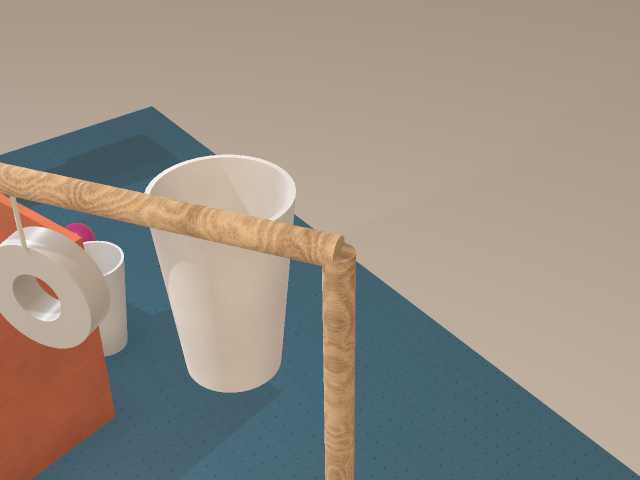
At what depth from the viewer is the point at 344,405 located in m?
0.49

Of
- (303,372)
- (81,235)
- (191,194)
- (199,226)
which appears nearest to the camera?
(199,226)

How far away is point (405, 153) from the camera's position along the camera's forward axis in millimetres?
2658

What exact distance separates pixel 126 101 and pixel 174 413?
2077mm

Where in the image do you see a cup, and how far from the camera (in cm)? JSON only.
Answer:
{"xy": [225, 278], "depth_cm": 48.9}

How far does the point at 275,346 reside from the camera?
542mm

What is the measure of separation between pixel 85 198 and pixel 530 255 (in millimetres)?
1888

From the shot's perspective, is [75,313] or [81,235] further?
[81,235]

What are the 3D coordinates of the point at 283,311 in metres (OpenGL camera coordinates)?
(-0.020, -0.039, -0.535)

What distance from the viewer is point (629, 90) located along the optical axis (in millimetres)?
2947

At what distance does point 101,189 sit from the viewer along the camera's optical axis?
47.7 cm

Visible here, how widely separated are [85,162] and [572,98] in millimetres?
1881

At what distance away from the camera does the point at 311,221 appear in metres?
2.40

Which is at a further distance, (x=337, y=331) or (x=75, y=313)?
(x=75, y=313)

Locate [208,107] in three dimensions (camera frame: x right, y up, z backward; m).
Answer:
(-0.329, 0.391, -2.895)

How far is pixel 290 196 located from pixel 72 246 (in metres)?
0.13

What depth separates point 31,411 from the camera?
2.923 feet

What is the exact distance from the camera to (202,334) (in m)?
0.52
